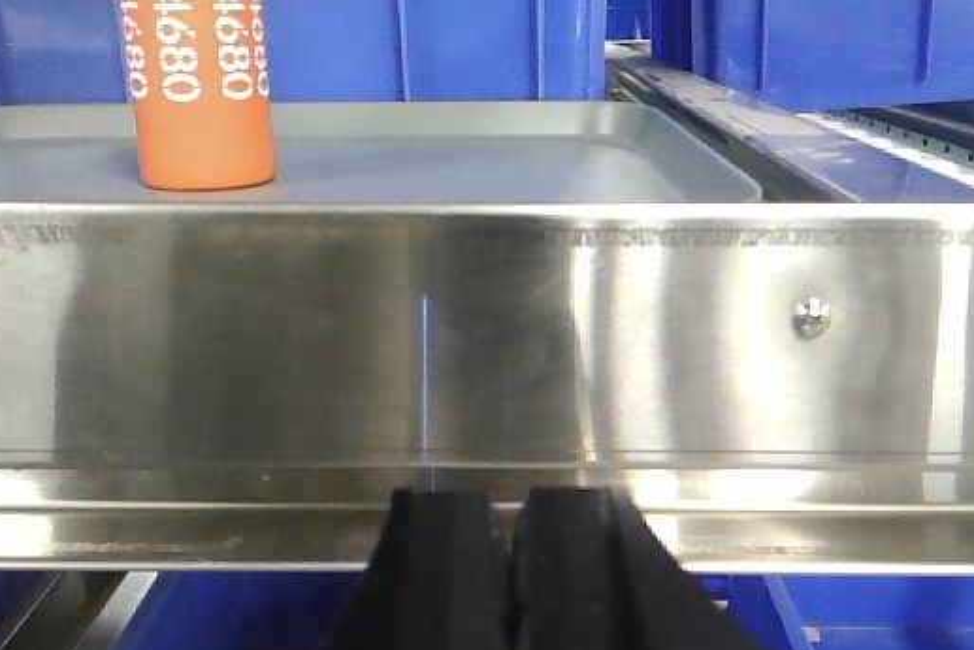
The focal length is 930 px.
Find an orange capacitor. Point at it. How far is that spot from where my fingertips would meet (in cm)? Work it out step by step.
Where the fingertips would meet: pixel (499, 530), depth ≈ 12.0 cm
Orange capacitor: pixel (194, 61), depth ≈ 30.0 cm
Ahead = object depth - fingertip depth = 30.0 - 12.0 = 18.0 cm
Right of the fingertips ≈ -9.7 cm
Down from the fingertips ≈ -10.6 cm
Distance = √(ahead² + right² + down²) = √(18.0² + (-9.7)² + (-10.6)²) = 23.0 cm
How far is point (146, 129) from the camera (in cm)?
31.3
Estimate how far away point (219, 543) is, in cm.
24.6
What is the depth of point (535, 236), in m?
0.214
